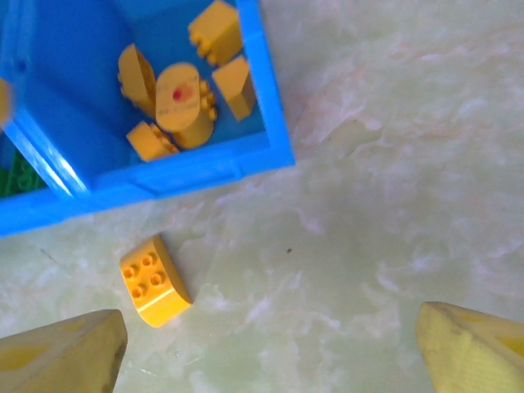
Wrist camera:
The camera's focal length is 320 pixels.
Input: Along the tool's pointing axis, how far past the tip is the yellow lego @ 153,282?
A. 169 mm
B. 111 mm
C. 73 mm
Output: B. 111 mm
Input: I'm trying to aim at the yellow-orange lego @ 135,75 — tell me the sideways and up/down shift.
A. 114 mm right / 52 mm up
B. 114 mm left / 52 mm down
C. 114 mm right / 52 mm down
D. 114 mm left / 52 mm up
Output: D. 114 mm left / 52 mm up
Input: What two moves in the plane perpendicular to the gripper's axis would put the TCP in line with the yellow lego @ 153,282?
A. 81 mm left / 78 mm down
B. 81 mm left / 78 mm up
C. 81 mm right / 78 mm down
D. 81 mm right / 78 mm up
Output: A. 81 mm left / 78 mm down
